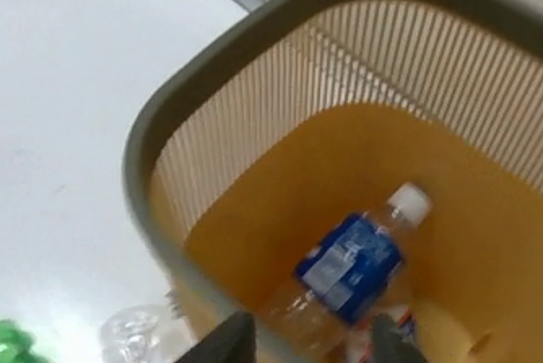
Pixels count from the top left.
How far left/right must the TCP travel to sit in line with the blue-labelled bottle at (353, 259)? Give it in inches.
right by 0.7 inches
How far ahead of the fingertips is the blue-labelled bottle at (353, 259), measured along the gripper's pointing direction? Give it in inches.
8.4 inches
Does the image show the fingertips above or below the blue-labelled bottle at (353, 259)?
below
